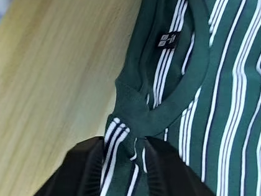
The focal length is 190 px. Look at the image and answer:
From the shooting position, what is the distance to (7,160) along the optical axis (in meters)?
0.118

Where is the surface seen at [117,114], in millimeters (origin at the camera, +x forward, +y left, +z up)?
(134, 9, -12)

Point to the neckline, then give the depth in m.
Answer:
(187,81), 0.148 m

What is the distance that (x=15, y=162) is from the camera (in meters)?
0.119

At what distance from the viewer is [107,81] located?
0.148 m

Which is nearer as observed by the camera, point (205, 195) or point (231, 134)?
point (205, 195)

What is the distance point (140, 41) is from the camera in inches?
6.37

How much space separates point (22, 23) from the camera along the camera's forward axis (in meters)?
0.144

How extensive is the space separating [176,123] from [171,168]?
0.074 meters

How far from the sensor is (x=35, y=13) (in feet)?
0.486

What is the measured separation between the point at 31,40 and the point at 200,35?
0.129m

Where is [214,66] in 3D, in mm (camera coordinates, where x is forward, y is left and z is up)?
(157, -67, 24)

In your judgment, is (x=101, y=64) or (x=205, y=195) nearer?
(x=205, y=195)

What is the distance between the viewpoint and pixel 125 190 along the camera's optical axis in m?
0.114

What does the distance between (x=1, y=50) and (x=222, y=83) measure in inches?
6.55

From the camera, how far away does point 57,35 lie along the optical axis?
0.487 ft

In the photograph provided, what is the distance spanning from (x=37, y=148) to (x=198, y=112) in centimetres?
12.0
